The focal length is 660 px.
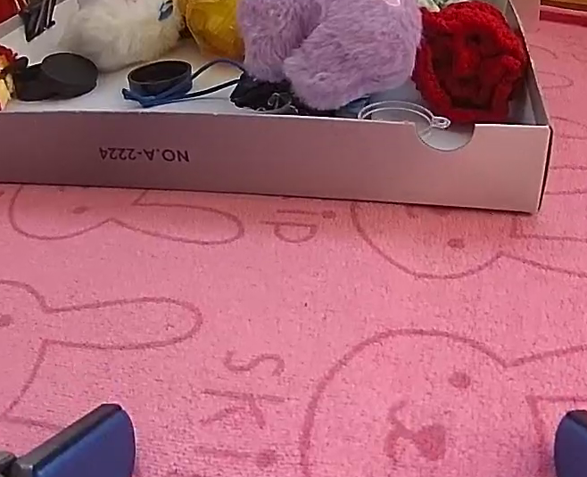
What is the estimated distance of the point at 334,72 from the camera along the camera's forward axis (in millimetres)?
249

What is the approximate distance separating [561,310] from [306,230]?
89 mm

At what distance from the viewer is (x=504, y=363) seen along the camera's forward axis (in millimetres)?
174

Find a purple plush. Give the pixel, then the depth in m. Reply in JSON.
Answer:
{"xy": [327, 35], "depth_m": 0.248}

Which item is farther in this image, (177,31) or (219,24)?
(177,31)

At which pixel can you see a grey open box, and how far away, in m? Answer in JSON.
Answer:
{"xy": [216, 164], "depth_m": 0.240}

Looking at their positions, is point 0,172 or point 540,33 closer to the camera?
point 0,172

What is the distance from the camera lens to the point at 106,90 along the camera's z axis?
0.342 m

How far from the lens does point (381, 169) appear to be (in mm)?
228

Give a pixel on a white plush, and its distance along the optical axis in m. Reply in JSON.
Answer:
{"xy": [122, 21], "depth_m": 0.341}

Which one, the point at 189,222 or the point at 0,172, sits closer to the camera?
the point at 189,222

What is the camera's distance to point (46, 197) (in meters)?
0.257

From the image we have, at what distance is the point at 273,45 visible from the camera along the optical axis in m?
0.262

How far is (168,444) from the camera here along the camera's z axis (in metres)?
0.156

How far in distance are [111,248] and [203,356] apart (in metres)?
0.065

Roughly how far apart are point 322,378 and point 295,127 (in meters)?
0.091

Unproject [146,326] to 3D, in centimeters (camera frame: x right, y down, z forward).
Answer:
(-4.4, 2.6, 19.2)

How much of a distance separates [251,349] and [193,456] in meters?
0.038

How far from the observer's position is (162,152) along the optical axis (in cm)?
24.1

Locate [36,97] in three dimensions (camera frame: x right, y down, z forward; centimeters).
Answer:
(-14.1, -7.7, 33.9)
